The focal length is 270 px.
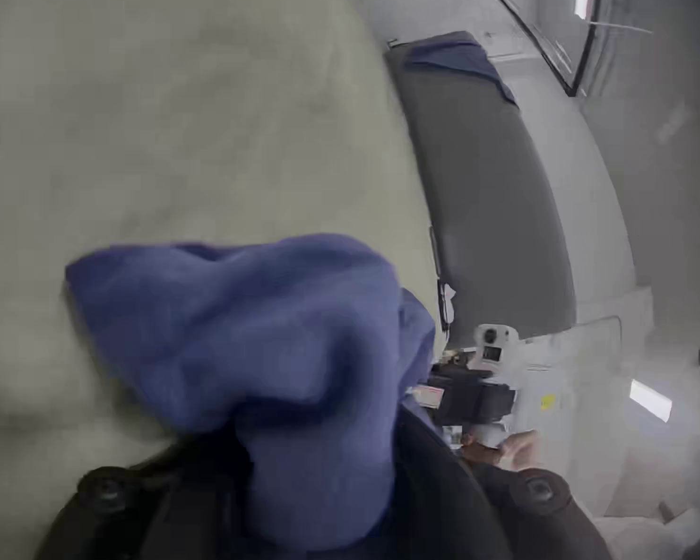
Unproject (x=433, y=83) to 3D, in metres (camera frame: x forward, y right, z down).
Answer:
(0.920, 0.380, -0.829)

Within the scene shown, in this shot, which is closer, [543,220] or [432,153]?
[543,220]

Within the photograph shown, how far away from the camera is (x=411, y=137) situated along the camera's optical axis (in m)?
0.969

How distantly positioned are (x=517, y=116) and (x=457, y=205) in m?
0.466

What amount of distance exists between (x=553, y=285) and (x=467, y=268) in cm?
32.5

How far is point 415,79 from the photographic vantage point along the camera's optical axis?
95.4 cm

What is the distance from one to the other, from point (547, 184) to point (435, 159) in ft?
1.459

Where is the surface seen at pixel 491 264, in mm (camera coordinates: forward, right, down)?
(855, 489, -49)

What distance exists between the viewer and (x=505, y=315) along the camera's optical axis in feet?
2.726

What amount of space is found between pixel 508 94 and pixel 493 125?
0.601 ft

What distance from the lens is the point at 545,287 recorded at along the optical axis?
30.78 inches

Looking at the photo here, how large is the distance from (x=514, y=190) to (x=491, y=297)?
15.18 inches

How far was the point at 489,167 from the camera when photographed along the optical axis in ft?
2.785

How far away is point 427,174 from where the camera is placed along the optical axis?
94.5 cm

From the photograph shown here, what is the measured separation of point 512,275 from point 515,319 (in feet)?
0.495

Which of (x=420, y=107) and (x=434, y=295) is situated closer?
(x=434, y=295)

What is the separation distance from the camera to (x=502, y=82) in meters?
0.802

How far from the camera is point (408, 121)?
97.6cm

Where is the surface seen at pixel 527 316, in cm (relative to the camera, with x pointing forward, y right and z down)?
(80.1, 61.1, 13.1)

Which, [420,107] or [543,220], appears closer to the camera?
[543,220]

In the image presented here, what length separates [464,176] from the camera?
2.910 feet
